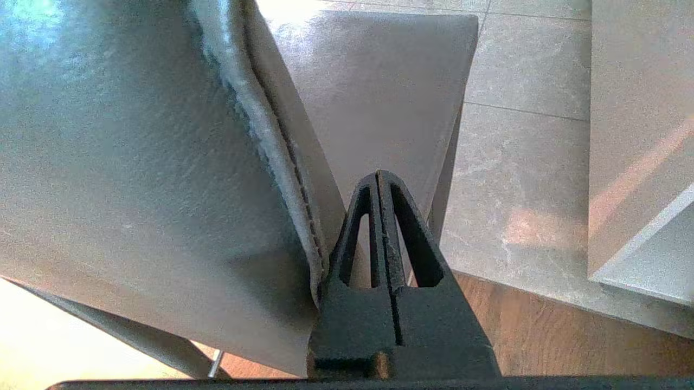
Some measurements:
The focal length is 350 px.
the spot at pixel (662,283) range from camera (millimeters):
649
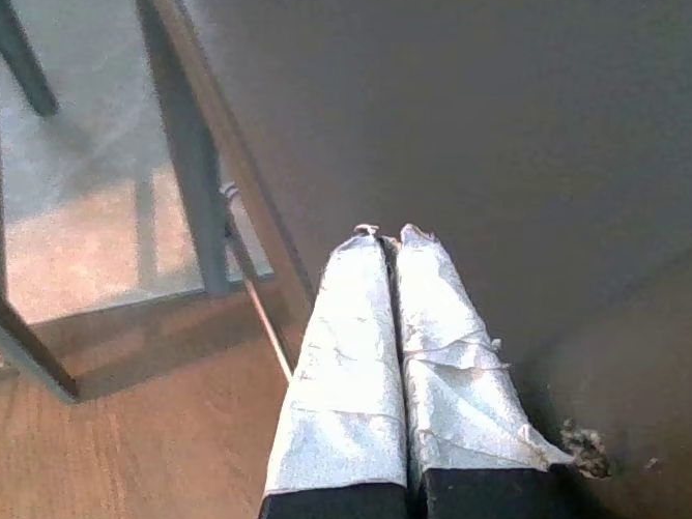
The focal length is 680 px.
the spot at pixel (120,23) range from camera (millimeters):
1030
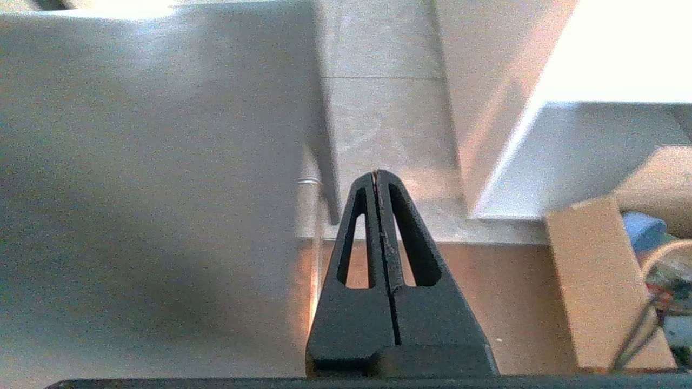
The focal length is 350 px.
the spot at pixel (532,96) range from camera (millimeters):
462
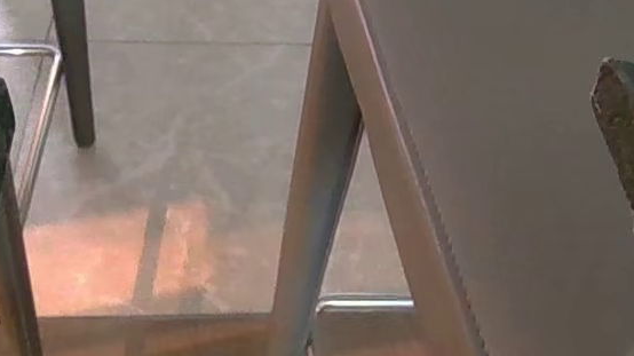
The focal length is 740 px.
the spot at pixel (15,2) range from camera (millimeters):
1372
